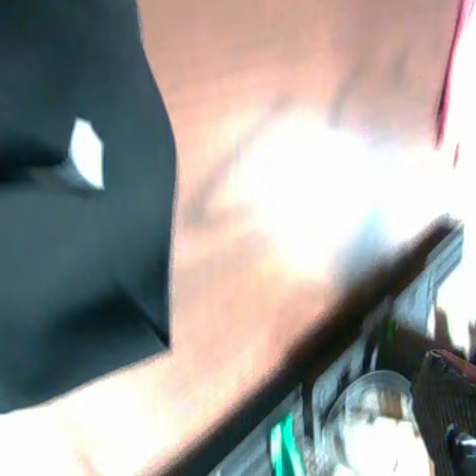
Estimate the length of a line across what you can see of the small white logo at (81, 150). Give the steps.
Real span ≈ 3.0 cm
Edge pixels: (81, 118), (81, 187)
Span in the image = 187 - 118 = 69 px
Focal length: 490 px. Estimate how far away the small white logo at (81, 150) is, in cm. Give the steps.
Distance = focal length * real span / span in the image = 490 * 3.0 / 69 = 21.3 cm
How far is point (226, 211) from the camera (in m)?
0.286
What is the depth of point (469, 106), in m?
0.488
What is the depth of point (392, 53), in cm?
37.9
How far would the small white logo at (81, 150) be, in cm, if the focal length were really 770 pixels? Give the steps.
Distance = focal length * real span / span in the image = 770 * 3.0 / 69 = 33.5 cm
